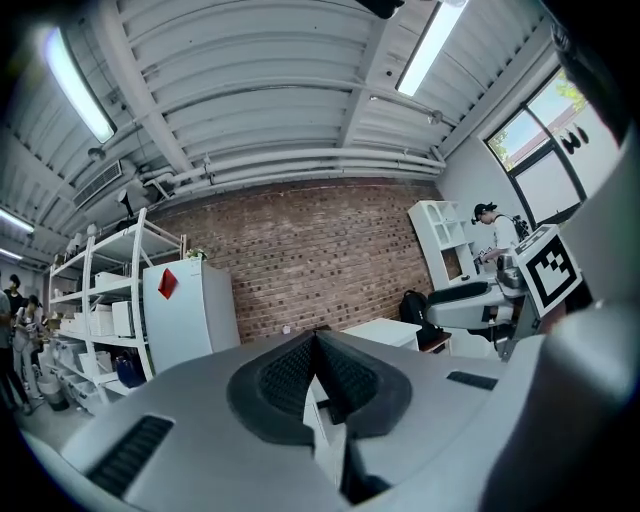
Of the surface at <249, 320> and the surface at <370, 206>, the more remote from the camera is the surface at <370, 206>.
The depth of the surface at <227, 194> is 1.72 m.
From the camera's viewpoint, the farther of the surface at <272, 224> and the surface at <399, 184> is the surface at <399, 184>.
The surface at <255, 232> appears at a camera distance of 1.61 m.
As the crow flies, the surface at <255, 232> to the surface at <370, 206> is 1.50 m.
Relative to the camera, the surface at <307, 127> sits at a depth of 1.54 m.
